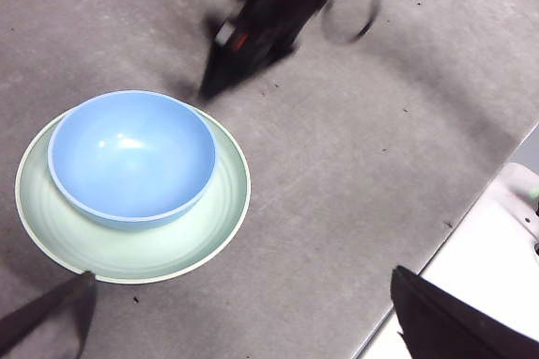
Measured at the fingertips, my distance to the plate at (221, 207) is 25.6 cm.
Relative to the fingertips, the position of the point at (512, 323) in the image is lower.
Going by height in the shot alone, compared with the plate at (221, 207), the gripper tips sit lower.
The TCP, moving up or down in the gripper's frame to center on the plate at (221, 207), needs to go 8.6 cm down.
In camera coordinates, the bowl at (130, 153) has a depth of 39.8 cm.
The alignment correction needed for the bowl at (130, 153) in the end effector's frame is 10.8 cm to the left and 4.7 cm down.
